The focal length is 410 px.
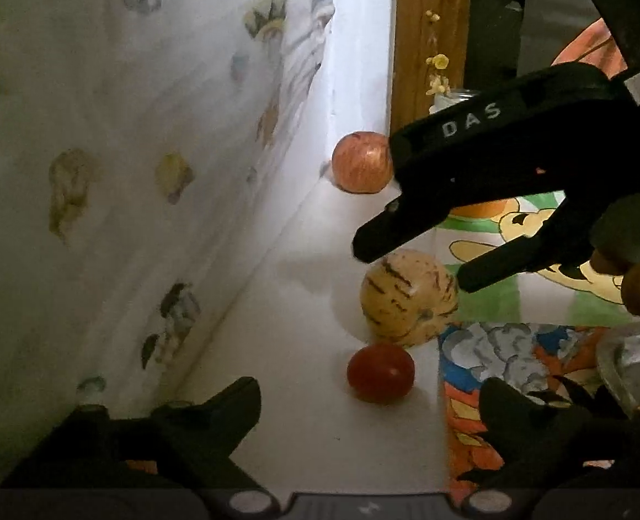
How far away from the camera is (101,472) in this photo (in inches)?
2.49

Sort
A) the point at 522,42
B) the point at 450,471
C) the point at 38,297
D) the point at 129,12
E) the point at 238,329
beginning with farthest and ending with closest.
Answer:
the point at 522,42 → the point at 238,329 → the point at 450,471 → the point at 129,12 → the point at 38,297

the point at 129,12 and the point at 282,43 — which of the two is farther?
the point at 282,43

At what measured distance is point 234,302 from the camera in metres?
0.254

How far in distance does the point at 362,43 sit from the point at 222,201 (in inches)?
12.34

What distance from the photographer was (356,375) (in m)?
0.185

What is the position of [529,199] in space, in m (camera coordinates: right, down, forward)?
(0.214, -0.065, 0.380)

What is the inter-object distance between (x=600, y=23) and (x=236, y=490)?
2.364 feet

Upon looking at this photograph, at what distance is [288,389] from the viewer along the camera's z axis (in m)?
0.196

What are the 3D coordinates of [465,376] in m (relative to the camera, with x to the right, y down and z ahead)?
(0.075, 0.061, 0.197)

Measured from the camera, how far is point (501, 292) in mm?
259

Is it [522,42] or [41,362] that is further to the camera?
[522,42]

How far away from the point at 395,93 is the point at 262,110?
0.899 ft

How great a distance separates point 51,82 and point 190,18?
0.080 m

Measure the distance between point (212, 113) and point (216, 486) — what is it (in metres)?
0.135

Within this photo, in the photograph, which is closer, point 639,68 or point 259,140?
point 639,68

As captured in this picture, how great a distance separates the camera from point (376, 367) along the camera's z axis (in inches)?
7.18

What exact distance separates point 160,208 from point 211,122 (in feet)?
0.135

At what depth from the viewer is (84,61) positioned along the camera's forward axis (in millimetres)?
85

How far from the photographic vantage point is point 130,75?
11.7 centimetres

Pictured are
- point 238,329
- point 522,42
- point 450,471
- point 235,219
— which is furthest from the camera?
point 522,42

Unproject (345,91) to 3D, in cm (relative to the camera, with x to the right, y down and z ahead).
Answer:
(2.4, -18.5, 42.2)

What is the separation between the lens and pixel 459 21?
13.84 inches
